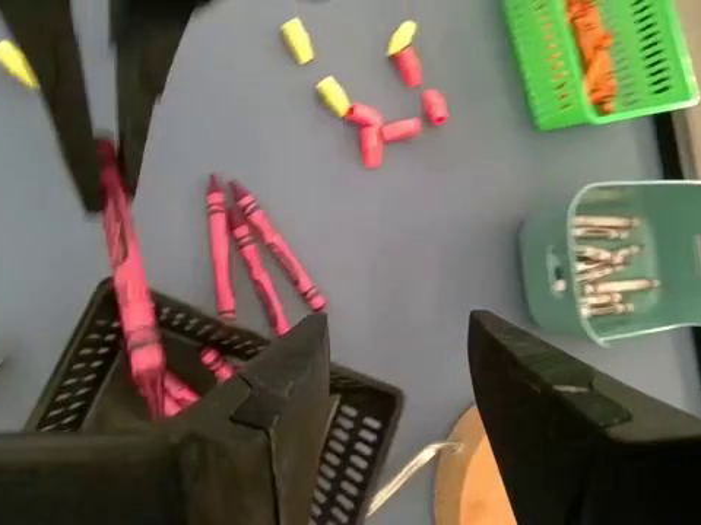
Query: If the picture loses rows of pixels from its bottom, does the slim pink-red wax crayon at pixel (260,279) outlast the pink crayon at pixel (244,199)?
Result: No
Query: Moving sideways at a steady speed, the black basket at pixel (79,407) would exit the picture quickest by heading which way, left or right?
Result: Left
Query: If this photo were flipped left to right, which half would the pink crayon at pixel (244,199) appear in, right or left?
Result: Right
